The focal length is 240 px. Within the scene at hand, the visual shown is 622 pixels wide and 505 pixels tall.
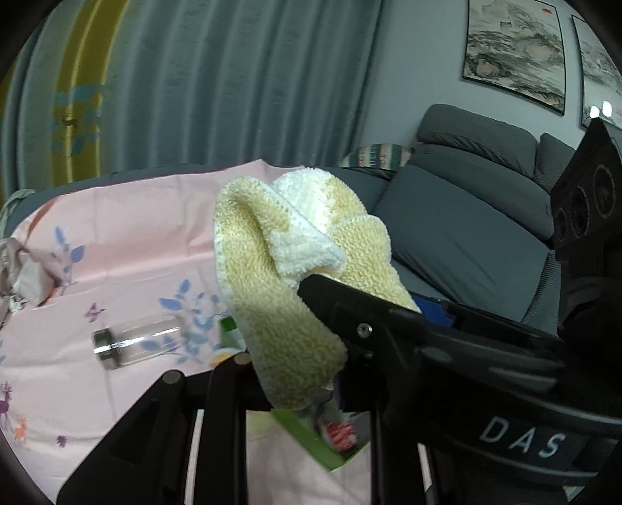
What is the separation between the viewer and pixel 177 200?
20.54 inches

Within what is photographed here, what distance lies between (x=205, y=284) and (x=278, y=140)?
85.7cm

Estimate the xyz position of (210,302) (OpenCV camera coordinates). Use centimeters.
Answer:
(-20.5, 9.7, 44.4)

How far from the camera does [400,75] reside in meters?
1.021

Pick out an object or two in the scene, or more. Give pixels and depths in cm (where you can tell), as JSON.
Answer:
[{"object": "grey sofa", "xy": [466, 233], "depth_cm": 65.4}, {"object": "metal lid", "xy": [105, 349]}, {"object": "pink floral sheet", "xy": [116, 252], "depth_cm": 43.8}]

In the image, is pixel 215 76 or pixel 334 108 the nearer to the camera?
pixel 215 76

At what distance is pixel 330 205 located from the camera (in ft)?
0.410

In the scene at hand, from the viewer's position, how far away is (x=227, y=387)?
2.48 inches

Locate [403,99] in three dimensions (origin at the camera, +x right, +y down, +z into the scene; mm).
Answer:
(518, -875, 1067)

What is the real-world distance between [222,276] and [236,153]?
103.0 centimetres

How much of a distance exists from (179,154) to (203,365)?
2.775 feet

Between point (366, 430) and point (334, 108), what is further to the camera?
point (334, 108)

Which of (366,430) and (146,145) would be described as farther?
(146,145)

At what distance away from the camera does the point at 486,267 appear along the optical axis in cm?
58.9

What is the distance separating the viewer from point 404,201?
81.1 centimetres

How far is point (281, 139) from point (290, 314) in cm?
115.3

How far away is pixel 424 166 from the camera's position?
2.798ft

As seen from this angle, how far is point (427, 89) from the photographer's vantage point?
0.939 m
